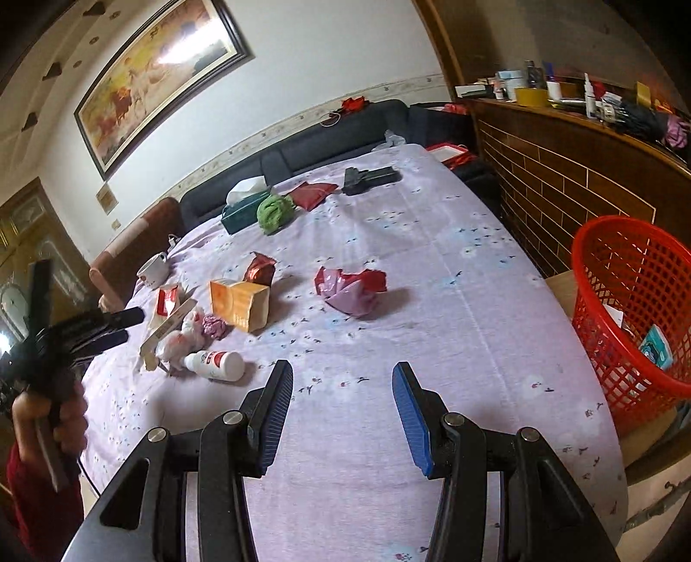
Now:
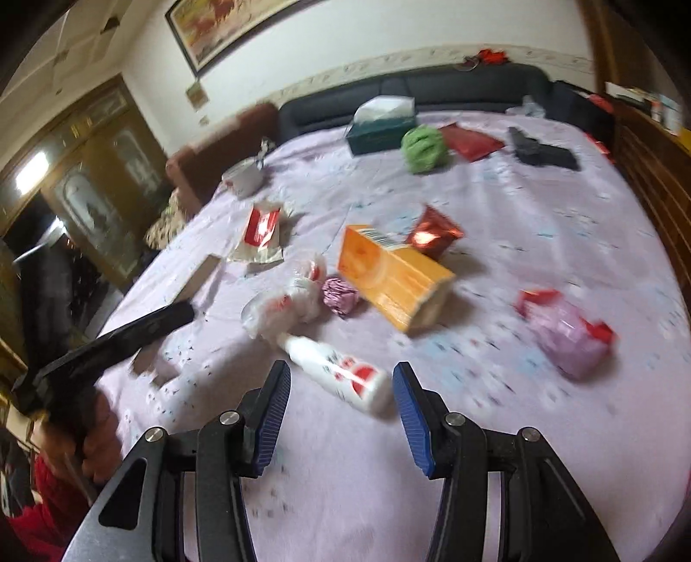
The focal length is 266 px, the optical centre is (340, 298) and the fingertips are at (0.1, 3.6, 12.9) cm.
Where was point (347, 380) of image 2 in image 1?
[212, 362]
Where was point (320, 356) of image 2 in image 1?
[199, 357]
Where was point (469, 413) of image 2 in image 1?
[291, 362]
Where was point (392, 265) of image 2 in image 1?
[233, 294]
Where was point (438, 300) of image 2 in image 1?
[266, 306]
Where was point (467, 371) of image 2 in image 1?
[289, 341]
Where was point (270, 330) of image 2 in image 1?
[174, 356]
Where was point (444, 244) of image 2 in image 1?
[266, 272]
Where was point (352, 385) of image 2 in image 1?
[215, 364]
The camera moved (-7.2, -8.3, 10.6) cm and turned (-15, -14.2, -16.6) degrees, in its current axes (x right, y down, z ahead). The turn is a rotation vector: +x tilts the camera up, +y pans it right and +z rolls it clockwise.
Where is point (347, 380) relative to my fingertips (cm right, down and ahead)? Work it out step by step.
Same point in image 1: (212, 362)
Lens distortion: noticeable, but triangulation still works here
Without the rotation = (212, 362) rotated by (15, 14.2, 16.6) degrees = (284, 263)
Parallax in y = 263 - 380 = -117 px
Pixels from centre = 263 - 298 = -35 px
Depth = (focal length * move down - pixels from centre * move ahead) / parallax = (266 * (-8.3) - (-35) * 10.6) / (-117) = (-2207.8 - (-371)) / (-117) = -1836.8 / (-117) = 15.7 cm
Right of the camera ≈ 0.4 cm
Down from the camera ≈ 5.0 cm
Offset = (right, down, depth) - fingertips = (0.4, 5.0, 15.7) - (0.1, 3.6, 12.9) = (0.3, 1.4, 2.8) cm
Would closing now pinch that exact spot? no
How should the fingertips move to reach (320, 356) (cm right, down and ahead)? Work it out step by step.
Same point in image 1: (199, 357)
Lens distortion: noticeable, but triangulation still works here
Without the rotation = (199, 357) rotated by (15, 14.2, 16.6) degrees = (275, 255)
Parallax in y = 255 - 356 = -101 px
Pixels from centre = 255 - 298 = -43 px
Depth = (focal length * move down - pixels from centre * move ahead) / parallax = (266 * (-8.3) - (-43) * 10.6) / (-101) = (-2207.8 - (-455.8)) / (-101) = -1752 / (-101) = 17.3 cm
Right of the camera = (x - centre x) * depth / focal length = (320 - 340) * 17.3 / 266 = -1.3 cm
Down from the camera = (y - centre y) * depth / focal length = (356 - 298) * 17.3 / 266 = 3.8 cm
Offset = (right, down, depth) - fingertips = (-1.3, 3.8, 17.3) - (0.1, 3.6, 12.9) = (-1.4, 0.2, 4.4) cm
Would closing now pinch that exact spot? no
